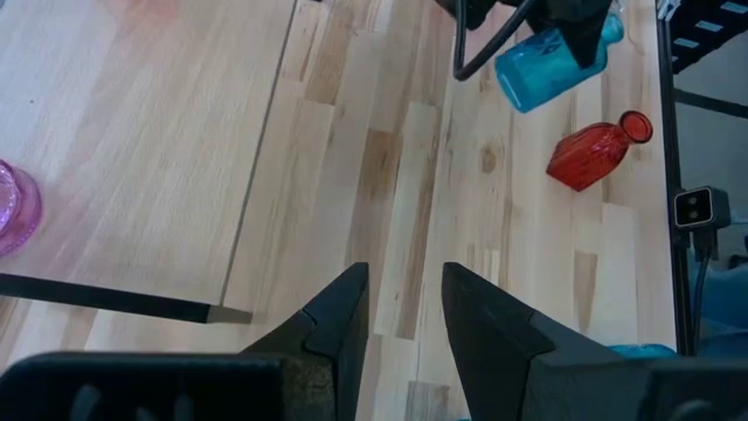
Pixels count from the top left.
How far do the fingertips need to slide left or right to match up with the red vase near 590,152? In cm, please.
Right 23.0 cm
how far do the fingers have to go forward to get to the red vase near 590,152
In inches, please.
12.9 in
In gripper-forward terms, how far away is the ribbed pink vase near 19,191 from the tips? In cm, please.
11.9 cm
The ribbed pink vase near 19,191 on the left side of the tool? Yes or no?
Yes
